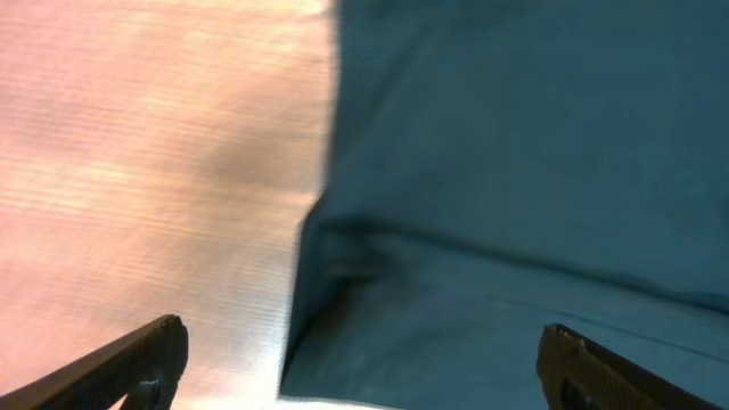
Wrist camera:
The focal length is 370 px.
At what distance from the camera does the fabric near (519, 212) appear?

9.5in

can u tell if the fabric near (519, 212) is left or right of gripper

Right

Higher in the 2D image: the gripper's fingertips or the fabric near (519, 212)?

The fabric near (519, 212)

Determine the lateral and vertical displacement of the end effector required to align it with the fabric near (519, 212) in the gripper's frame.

4.0in to the right and 1.5in down

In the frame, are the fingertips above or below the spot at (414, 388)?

Above

